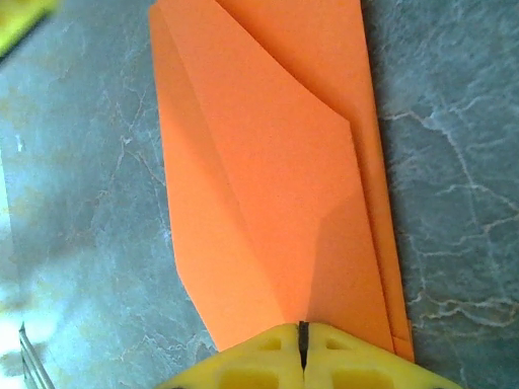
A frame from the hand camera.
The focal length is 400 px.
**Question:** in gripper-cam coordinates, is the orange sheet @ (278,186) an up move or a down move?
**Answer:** It's up.

